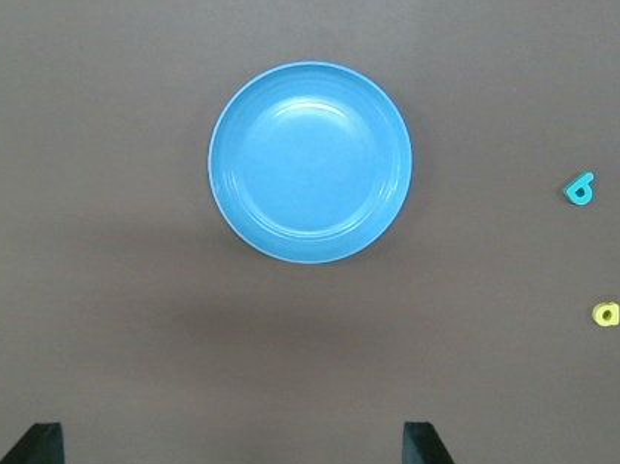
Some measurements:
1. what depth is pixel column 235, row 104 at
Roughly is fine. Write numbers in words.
Fifty-four centimetres.
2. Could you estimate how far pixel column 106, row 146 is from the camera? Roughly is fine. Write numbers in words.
Fifty-seven centimetres.
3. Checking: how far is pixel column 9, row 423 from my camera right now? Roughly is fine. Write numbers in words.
Sixty-two centimetres.
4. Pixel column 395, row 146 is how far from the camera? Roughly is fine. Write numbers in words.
Fifty-seven centimetres.
